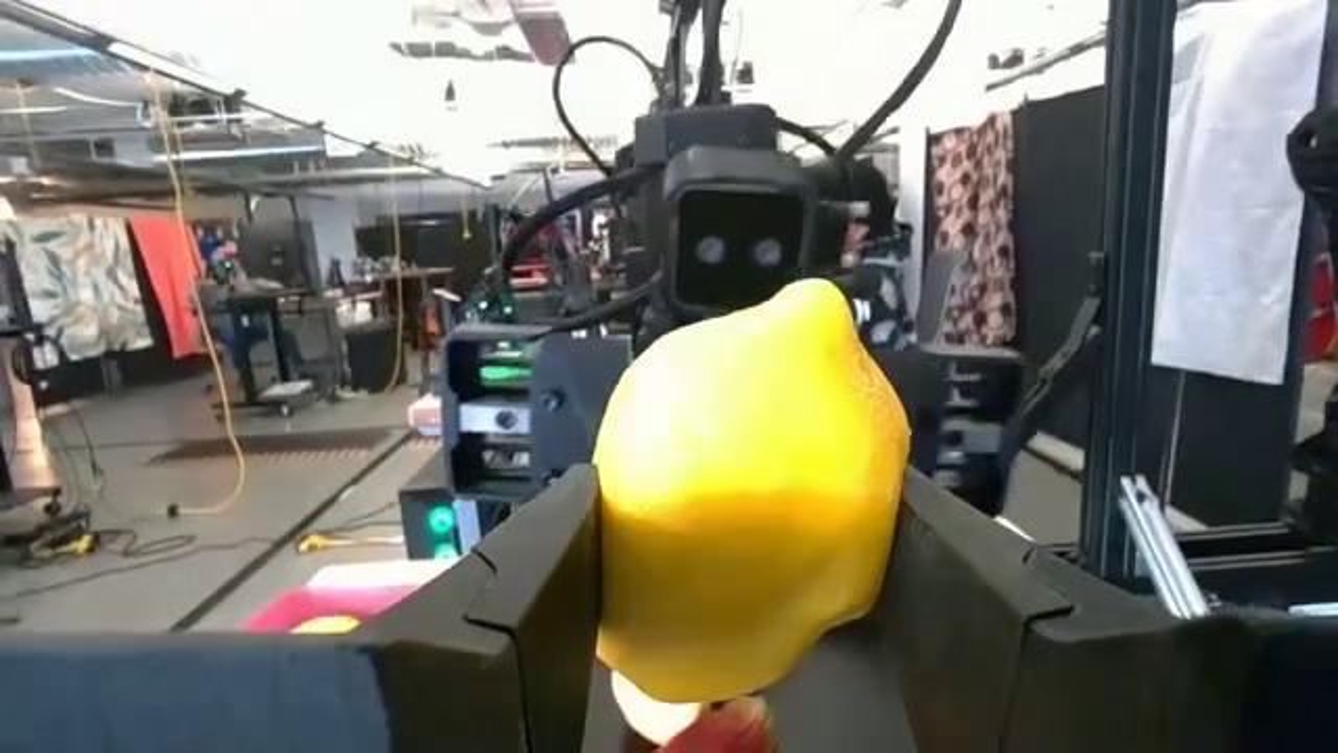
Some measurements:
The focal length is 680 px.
distance from camera to the lemon at (755, 429), in inches? A rough figure will do. Number only.
4

Does the lemon at (755, 429) have a width larger than 3.2 inches?
no

